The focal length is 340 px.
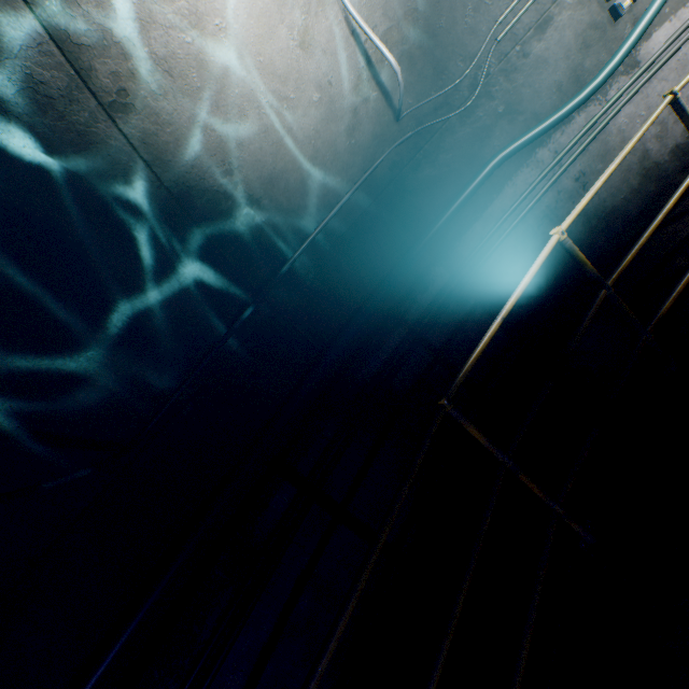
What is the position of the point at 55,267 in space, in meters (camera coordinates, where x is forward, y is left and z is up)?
(1.82, 1.53, 0.41)

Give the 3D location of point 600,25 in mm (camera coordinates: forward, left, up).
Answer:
(3453, -2563, 3200)

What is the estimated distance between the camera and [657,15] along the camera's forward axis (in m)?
3.47

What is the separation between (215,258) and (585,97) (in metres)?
3.95

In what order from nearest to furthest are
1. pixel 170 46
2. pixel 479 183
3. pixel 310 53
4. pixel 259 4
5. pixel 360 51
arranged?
pixel 170 46 → pixel 259 4 → pixel 310 53 → pixel 360 51 → pixel 479 183

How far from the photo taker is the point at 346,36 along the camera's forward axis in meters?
2.60

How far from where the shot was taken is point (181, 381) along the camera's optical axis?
7.83ft

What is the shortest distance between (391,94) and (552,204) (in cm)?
211

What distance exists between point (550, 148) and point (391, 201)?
1.93 meters

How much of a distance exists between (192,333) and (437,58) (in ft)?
10.6

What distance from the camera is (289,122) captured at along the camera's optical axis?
259cm

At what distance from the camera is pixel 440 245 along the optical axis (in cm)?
351

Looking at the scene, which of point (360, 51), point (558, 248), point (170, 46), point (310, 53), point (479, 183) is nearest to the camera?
point (170, 46)

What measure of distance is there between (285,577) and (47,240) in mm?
2578

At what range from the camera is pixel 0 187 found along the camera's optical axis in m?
1.56

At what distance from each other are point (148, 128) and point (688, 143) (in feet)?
17.5

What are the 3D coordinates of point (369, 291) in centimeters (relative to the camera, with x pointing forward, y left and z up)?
(324, -24, 50)

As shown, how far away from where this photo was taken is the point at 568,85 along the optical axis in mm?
3555

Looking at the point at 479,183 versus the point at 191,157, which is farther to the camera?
the point at 479,183

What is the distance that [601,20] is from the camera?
3.44 m

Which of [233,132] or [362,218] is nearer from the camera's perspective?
[233,132]

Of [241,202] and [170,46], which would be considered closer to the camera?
[170,46]

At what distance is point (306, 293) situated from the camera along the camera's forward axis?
3.00 meters
